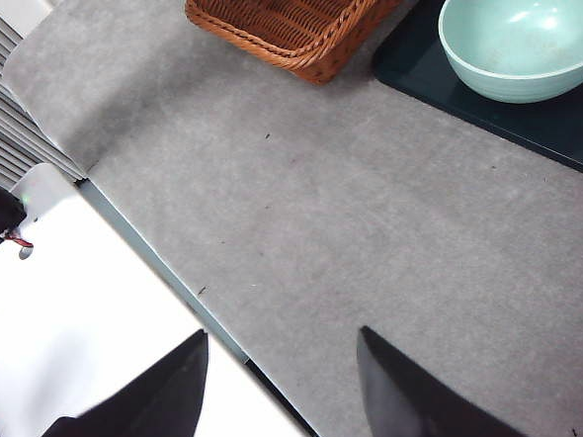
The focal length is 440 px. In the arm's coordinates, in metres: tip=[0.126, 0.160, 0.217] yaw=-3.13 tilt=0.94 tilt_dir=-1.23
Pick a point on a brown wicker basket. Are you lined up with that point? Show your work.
Brown wicker basket: pixel (306, 30)
Going straight down, the gripper lands at: (404, 421)
Gap right in the image ≈ -0.047 m
Gap up in the image ≈ 0.364 m
Image right, in the arm's axes = (cos(yaw), sin(yaw)) = (cos(-3.13), sin(-3.13)) = (-1.000, -0.012)
Image up, in the arm's axes = (-sin(yaw), cos(yaw)) = (0.012, -1.000)
Move = gap right * image right + gap up * image up = -0.047 * (-1.000, -0.012) + 0.364 * (0.012, -1.000) = (0.051, -0.363) m
Goal = tip + move = (0.126, 0.160) + (0.051, -0.363) = (0.177, -0.203) m
Length of the move = sqrt(0.051^2 + (-0.363)^2) = 0.367 m
Lined up (within 0.02 m)? 0.367 >= 0.02, so no
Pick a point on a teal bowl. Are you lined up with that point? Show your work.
Teal bowl: pixel (520, 51)
Going straight down, the gripper lands at: (404, 421)
Gap right in the image ≈ 0.126 m
Gap up in the image ≈ 0.268 m
Image right, in the arm's axes = (cos(yaw), sin(yaw)) = (cos(-3.13), sin(-3.13)) = (-1.000, -0.012)
Image up, in the arm's axes = (-sin(yaw), cos(yaw)) = (0.012, -1.000)
Move = gap right * image right + gap up * image up = 0.126 * (-1.000, -0.012) + 0.268 * (0.012, -1.000) = (-0.123, -0.270) m
Goal = tip + move = (0.126, 0.160) + (-0.123, -0.270) = (0.003, -0.110) m
Length of the move = sqrt((-0.123)^2 + (-0.270)^2) = 0.297 m
Lined up (within 0.02 m)? 0.297 >= 0.02, so no
